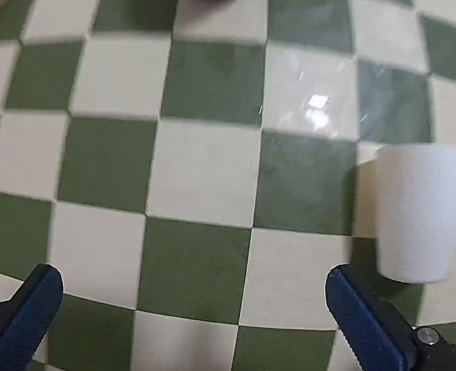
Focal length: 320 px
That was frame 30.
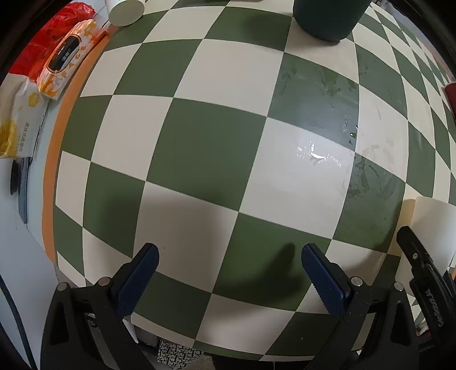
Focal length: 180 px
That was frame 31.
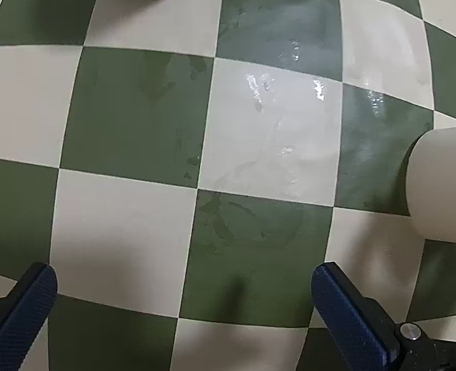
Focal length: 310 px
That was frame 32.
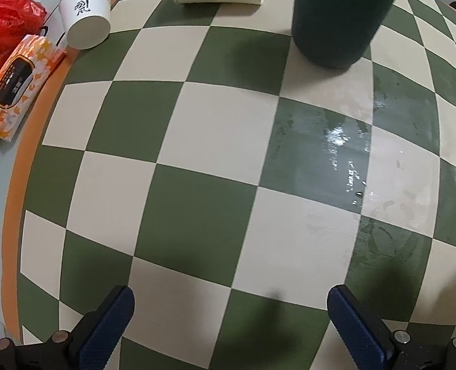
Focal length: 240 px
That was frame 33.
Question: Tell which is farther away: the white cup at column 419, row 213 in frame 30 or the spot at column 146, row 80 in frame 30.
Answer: The spot at column 146, row 80 in frame 30.

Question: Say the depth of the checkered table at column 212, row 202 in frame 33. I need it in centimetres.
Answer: Close to 16.4 cm.

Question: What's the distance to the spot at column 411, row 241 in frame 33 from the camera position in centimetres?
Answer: Around 14.1 cm.

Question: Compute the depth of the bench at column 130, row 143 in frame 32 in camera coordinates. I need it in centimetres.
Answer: Close to 15.9 cm.

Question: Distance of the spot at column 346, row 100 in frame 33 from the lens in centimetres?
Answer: 16.6 cm or so.

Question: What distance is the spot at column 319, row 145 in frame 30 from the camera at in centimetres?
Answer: It's roughly 23.8 cm from the lens.

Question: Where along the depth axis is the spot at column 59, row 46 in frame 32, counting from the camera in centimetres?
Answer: 15.4 cm, roughly.

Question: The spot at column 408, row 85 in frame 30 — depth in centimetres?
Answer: Close to 24.4 cm.

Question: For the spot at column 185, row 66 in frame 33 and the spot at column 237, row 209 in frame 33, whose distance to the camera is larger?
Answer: The spot at column 185, row 66 in frame 33, it's more distant.

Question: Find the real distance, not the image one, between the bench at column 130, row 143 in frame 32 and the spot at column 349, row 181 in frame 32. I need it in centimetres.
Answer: They're about 12.5 cm apart.

